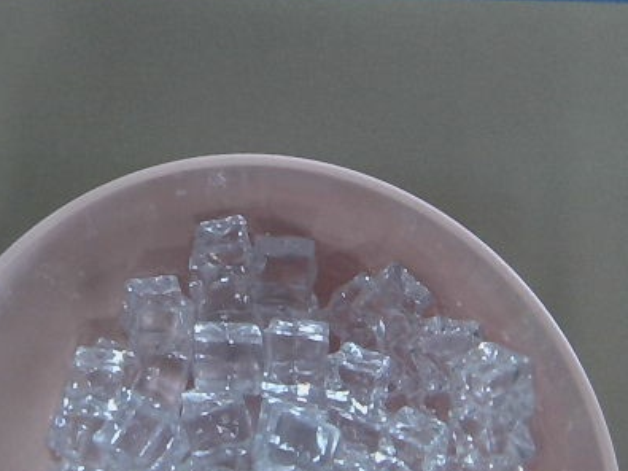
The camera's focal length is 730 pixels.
(1) Not the length, the width: how wide is the ice near [229, 349]? Answer in metres. Answer in a sentence.
Solution: I'd estimate 0.023 m.
(2) Estimate the distance between the camera and the ice near [229, 349]. Answer in metres. Tell me briefly.
Solution: Depth: 0.258 m.
